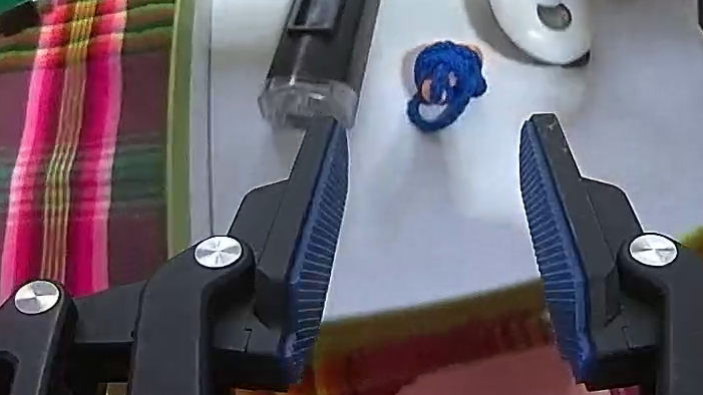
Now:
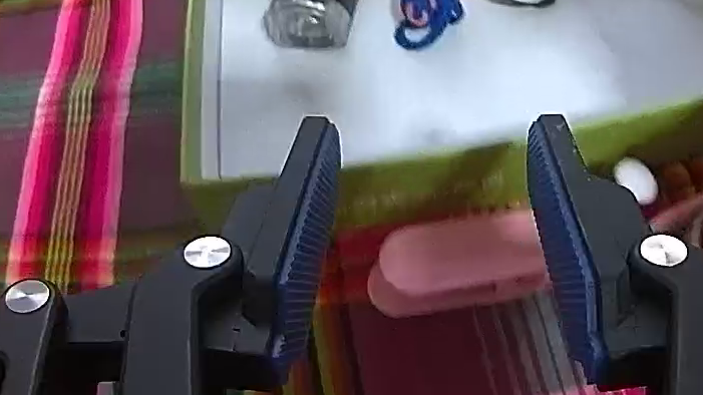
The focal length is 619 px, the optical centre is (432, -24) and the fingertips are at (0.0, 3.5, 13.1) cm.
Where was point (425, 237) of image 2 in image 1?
[453, 378]
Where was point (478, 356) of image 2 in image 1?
out of view
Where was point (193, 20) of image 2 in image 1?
[176, 89]
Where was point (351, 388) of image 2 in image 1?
out of view
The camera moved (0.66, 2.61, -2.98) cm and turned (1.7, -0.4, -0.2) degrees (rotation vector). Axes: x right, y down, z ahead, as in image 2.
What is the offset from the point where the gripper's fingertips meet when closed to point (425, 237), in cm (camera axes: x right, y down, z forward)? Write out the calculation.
In image 1: (453, 378)
Lens distortion: too large to triangulate
Depth ≈ 13.8 cm
Right of the camera ≈ -0.2 cm
Down from the camera ≈ 6.2 cm
From the fingertips = (right, down, depth) − fingertips = (-0.2, 6.2, 13.8) − (0.0, 3.5, 13.1) = (-0.2, 2.7, 0.7) cm
Between the fingers? no
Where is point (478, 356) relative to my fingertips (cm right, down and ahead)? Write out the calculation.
In image 1: out of view, so can't triangulate
Depth ≈ 13.5 cm
Right of the camera ≈ 1.2 cm
Down from the camera ≈ 9.6 cm
From the fingertips = (right, down, depth) − fingertips = (1.2, 9.6, 13.5) − (0.0, 3.5, 13.1) = (1.2, 6.1, 0.4) cm
Between the fingers? no
